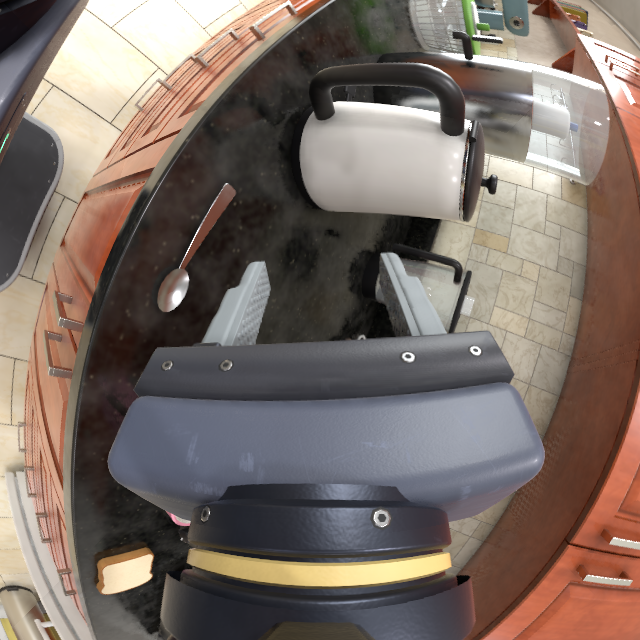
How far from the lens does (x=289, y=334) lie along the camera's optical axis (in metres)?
0.41

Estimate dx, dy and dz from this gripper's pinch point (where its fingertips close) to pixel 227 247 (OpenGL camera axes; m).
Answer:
(-0.097, 0.045, -0.105)

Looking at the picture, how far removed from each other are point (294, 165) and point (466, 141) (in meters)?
0.19

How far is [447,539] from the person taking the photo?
3.9 centimetres

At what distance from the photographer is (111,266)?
0.592ft

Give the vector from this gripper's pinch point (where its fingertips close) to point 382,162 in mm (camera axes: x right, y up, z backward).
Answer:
(60, 127, -77)

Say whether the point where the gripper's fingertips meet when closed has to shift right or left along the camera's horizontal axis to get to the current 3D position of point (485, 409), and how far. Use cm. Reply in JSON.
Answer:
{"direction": "right", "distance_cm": 3.7}

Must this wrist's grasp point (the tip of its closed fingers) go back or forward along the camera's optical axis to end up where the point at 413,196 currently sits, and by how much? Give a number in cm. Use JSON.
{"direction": "forward", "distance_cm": 9.0}

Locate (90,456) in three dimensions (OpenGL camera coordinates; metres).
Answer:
(-0.228, -0.136, -0.183)

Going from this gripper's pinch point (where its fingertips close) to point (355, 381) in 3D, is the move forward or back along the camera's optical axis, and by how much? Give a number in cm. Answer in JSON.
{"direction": "back", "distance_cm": 9.5}

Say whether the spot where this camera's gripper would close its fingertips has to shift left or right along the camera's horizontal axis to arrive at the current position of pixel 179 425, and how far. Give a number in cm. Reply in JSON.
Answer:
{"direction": "left", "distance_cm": 3.6}

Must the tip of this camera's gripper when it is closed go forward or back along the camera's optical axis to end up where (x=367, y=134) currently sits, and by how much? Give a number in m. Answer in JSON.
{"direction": "forward", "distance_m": 0.072}

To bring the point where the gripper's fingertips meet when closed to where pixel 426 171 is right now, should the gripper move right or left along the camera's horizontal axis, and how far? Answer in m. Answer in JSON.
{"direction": "right", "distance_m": 0.099}

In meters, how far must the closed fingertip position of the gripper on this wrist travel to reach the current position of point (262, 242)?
0.17

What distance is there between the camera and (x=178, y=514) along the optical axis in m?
0.06

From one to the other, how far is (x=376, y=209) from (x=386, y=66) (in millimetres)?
167

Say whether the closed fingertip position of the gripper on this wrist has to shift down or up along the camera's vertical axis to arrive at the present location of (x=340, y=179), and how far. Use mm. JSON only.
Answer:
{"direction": "up", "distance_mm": 124}

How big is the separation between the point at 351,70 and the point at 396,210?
0.16 meters

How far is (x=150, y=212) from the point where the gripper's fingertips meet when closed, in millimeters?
154

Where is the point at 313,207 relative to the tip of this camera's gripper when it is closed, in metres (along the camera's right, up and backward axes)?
(-0.011, 0.125, -0.196)
